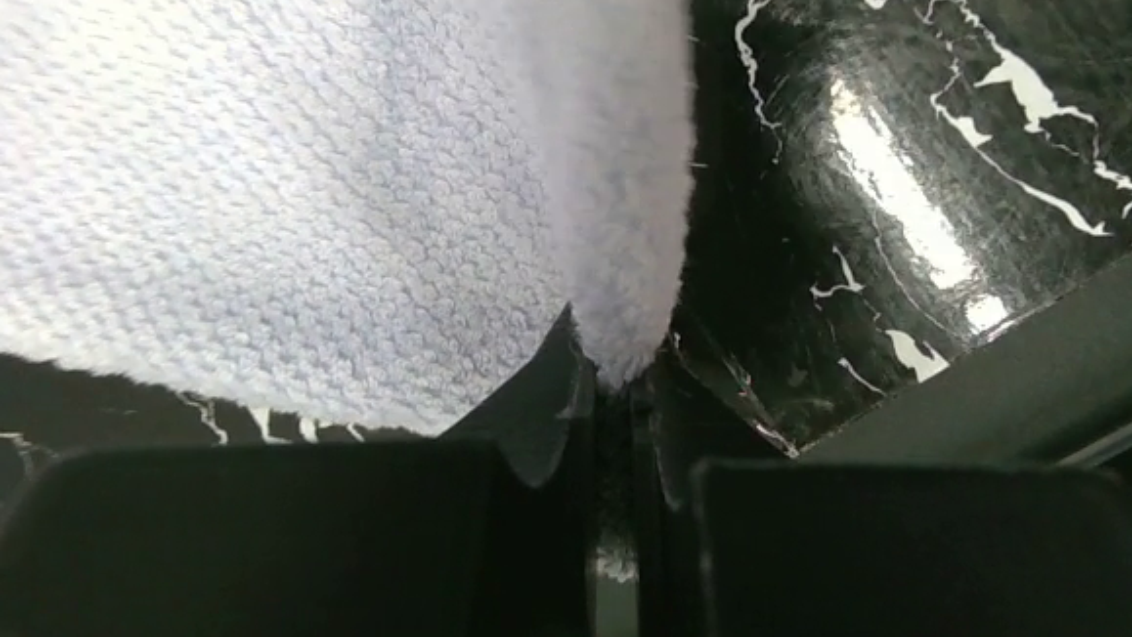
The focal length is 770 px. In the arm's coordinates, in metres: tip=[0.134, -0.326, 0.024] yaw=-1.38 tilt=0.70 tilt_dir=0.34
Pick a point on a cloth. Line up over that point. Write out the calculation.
Cloth: pixel (345, 71)
Spot straight below the gripper: (628, 306)
Gap right in the image ≈ -0.054 m
Gap up in the image ≈ 0.049 m
Image right, in the arm's axes = (cos(yaw), sin(yaw)) = (cos(-1.38), sin(-1.38)) = (0.190, -0.982)
Image up, in the arm's axes = (-sin(yaw), cos(yaw)) = (0.982, 0.190)
Move = gap right × image right + gap up × image up = -0.054 × (0.190, -0.982) + 0.049 × (0.982, 0.190) = (0.038, 0.062) m
Goal = tip + move = (0.134, -0.326) + (0.038, 0.062) = (0.172, -0.264) m
Distance to move = √(0.038² + 0.062²) = 0.073 m
Lined up before the move (within 0.02 m)? 0.073 ≥ 0.02, so no
